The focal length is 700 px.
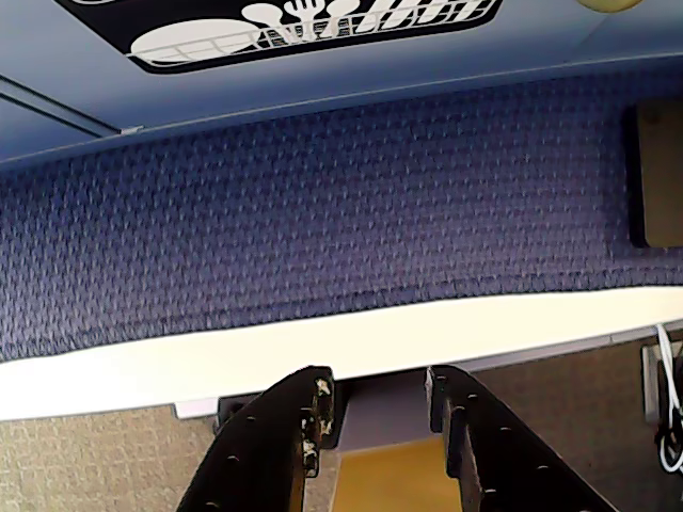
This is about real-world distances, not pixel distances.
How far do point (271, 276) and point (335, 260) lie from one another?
0.038m

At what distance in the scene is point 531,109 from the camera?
39.0 centimetres

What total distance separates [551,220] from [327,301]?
0.447ft

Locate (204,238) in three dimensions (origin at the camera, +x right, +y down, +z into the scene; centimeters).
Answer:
(-9.3, -0.8, 40.0)

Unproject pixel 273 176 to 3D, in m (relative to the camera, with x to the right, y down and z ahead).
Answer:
(-0.053, -0.043, 0.396)

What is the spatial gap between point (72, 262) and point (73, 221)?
0.025 metres

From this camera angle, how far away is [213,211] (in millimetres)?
398

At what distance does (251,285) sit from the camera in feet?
1.319

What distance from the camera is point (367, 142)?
393 millimetres

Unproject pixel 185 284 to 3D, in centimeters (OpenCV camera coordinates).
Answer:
(-10.5, 1.8, 40.2)

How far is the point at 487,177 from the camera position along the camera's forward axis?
0.394 metres

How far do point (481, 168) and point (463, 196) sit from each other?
0.019 m

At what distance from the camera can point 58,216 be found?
0.399 m

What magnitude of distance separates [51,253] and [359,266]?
0.595 feet

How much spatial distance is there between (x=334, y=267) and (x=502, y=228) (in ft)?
0.321

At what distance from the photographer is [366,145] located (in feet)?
1.291

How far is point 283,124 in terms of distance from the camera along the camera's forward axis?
393 millimetres

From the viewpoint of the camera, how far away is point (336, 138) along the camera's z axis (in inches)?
15.48
